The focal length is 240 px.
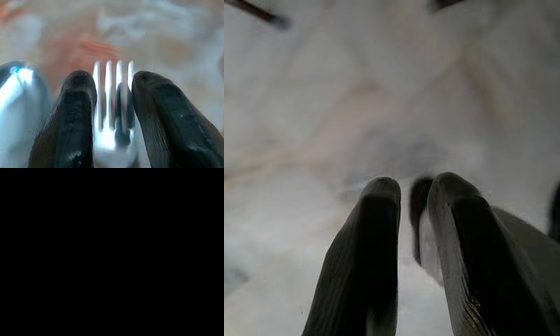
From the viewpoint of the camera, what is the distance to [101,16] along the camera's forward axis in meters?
0.18

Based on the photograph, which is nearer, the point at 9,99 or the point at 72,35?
the point at 9,99

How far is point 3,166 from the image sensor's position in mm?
108

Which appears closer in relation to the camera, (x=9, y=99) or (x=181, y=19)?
(x=9, y=99)

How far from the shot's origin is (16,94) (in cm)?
12.2

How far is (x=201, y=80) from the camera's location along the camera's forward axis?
152mm

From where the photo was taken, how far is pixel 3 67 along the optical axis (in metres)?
0.13

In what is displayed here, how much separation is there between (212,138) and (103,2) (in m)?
0.15

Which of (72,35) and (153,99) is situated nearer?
(153,99)

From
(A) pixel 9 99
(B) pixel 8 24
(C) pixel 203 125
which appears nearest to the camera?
(C) pixel 203 125

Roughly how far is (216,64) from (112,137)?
0.09m

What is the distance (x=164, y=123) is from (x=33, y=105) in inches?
3.08

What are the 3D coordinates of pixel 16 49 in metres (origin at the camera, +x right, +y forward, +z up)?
(-0.063, 0.149, 0.023)

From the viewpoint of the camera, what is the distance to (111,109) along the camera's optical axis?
12.7 cm

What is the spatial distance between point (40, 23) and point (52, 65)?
4.4 cm

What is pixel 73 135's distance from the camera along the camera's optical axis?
6.1cm

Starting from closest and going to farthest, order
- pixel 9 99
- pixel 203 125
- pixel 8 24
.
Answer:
pixel 203 125
pixel 9 99
pixel 8 24

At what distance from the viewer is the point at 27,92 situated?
4.91 inches

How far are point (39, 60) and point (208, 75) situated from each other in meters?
0.11

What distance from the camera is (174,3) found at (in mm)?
203

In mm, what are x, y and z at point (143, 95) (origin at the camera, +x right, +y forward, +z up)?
(11, 88, -4)

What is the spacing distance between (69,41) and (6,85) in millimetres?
55

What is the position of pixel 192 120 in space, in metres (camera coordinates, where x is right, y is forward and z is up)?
(0.021, 0.067, -0.010)
